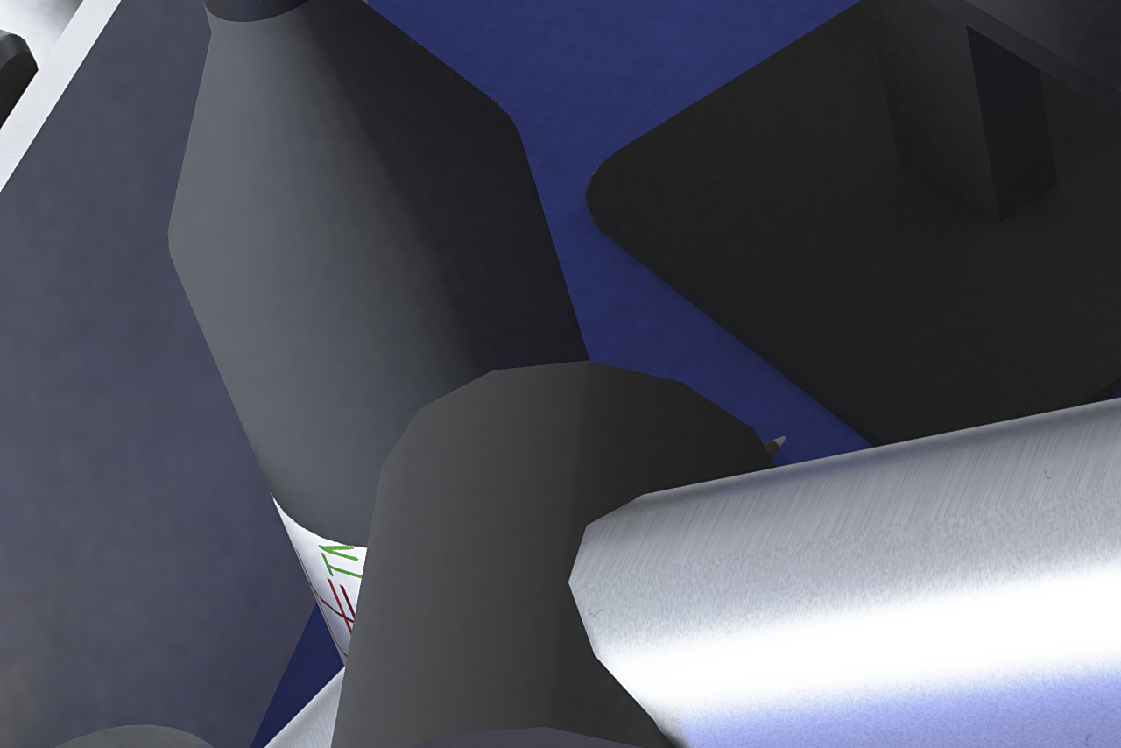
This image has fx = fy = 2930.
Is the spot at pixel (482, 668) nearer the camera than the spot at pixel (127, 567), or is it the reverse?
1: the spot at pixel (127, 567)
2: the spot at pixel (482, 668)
2

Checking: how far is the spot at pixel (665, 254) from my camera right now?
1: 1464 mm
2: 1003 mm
2

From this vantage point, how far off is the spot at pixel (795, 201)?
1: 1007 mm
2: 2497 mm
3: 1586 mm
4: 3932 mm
1

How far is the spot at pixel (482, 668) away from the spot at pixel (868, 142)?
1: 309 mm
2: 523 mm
2

